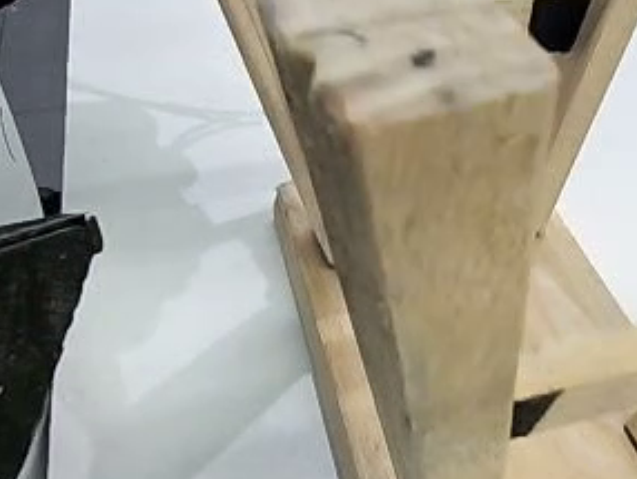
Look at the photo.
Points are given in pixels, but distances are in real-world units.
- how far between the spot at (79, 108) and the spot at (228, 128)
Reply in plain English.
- Best guess: 9.4 cm.
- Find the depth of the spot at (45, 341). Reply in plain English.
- The spot at (45, 341) sits about 9.5 cm away.
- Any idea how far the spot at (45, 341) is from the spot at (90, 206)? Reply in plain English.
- Roughly 30.3 cm in a straight line.
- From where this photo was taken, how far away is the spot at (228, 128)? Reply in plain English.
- 42.6 cm from the camera.
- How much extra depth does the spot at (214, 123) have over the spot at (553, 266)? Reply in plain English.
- Roughly 12.8 cm farther from the camera.
